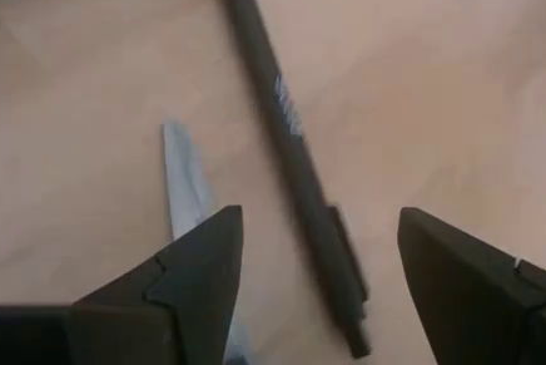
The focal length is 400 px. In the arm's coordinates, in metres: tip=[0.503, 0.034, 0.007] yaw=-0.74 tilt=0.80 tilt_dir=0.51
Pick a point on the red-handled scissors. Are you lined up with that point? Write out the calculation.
Red-handled scissors: at (182, 182)
Where the gripper would land if lowered vertically: (304, 243)
Gap right in the image ≈ -0.038 m
Gap up in the image ≈ 0.014 m
Image right, in the arm's axes = (cos(yaw), sin(yaw)) = (cos(-0.74), sin(-0.74)) = (0.738, -0.674)
Image up, in the arm's axes = (-sin(yaw), cos(yaw)) = (0.674, 0.738)
Move = gap right × image right + gap up × image up = -0.038 × (0.738, -0.674) + 0.014 × (0.674, 0.738) = (-0.019, 0.036) m
Goal = tip + move = (0.503, 0.034) + (-0.019, 0.036) = (0.484, 0.070) m
Length of the move = √((-0.019)² + 0.036²) = 0.041 m
Lined up (within 0.02 m)? 0.041 ≥ 0.02, so no
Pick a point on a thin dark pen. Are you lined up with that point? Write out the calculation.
Thin dark pen: at (288, 149)
Where the gripper would land if lowered vertically: (304, 243)
Gap right in the image ≈ -0.006 m
Gap up in the image ≈ 0.029 m
Image right, in the arm's axes = (cos(yaw), sin(yaw)) = (cos(-0.74), sin(-0.74)) = (0.738, -0.674)
Image up, in the arm's axes = (-sin(yaw), cos(yaw)) = (0.674, 0.738)
Move = gap right × image right + gap up × image up = -0.006 × (0.738, -0.674) + 0.029 × (0.674, 0.738) = (0.015, 0.025) m
Goal = tip + move = (0.503, 0.034) + (0.015, 0.025) = (0.518, 0.059) m
Length of the move = √(0.015² + 0.025²) = 0.029 m
Lined up (within 0.02 m)? 0.029 ≥ 0.02, so no
